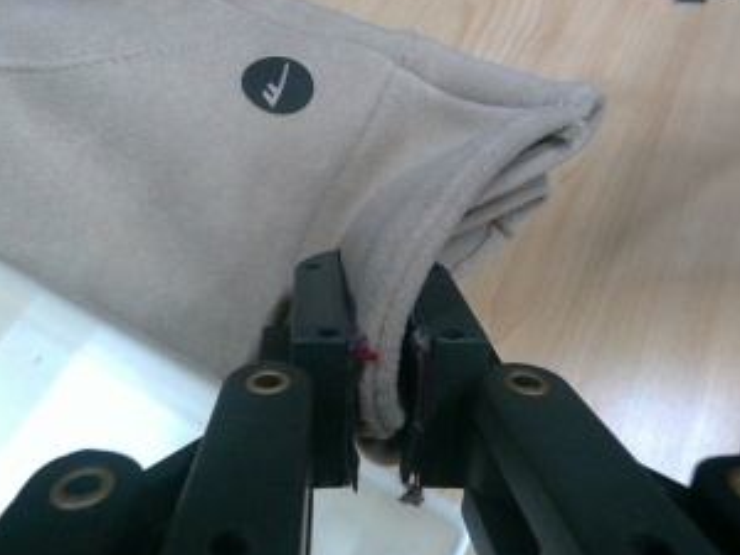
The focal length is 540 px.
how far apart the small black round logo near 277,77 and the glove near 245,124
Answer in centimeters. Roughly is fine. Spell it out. Two centimetres.
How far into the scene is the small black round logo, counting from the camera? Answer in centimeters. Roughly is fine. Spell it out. Nineteen centimetres.
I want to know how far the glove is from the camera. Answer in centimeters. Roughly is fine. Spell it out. Eighteen centimetres.
